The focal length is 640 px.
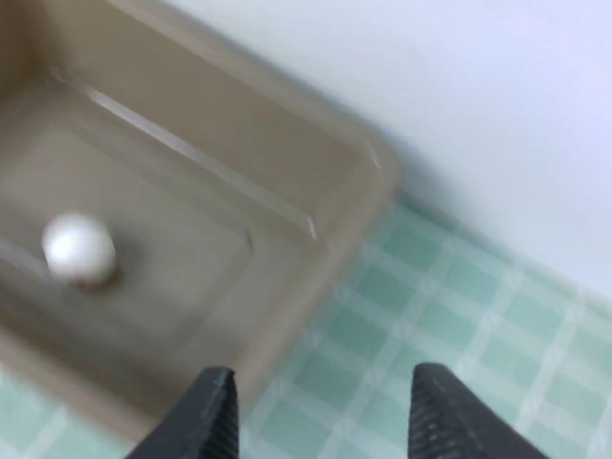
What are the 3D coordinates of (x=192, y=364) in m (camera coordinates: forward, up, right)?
(0.397, -0.084, -0.070)

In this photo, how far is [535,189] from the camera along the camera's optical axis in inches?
15.82

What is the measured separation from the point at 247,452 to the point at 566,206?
0.24 metres

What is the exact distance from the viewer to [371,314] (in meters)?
0.43

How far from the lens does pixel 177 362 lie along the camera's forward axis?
0.40 meters

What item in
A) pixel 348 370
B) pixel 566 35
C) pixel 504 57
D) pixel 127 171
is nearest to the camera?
pixel 566 35

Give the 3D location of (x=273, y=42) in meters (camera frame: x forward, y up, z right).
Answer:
(0.416, 0.120, -0.021)

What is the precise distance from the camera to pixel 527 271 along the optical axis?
1.509ft

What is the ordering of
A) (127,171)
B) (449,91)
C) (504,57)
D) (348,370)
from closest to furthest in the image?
1. (504,57)
2. (449,91)
3. (348,370)
4. (127,171)

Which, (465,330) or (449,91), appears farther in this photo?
(465,330)

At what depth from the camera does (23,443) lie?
0.36 meters

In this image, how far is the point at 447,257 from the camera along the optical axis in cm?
45.5

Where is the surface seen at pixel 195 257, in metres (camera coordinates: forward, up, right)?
(0.427, -0.019, -0.074)

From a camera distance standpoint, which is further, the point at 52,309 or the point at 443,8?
the point at 52,309

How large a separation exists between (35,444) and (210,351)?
112mm

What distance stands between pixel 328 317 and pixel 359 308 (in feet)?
0.07

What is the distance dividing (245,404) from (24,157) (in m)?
0.25

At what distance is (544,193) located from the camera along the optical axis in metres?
0.40

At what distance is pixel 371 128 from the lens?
431mm

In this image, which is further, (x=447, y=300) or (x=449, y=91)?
(x=447, y=300)

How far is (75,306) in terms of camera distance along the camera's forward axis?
0.40 m

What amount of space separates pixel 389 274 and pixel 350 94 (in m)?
0.12

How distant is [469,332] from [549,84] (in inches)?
6.87
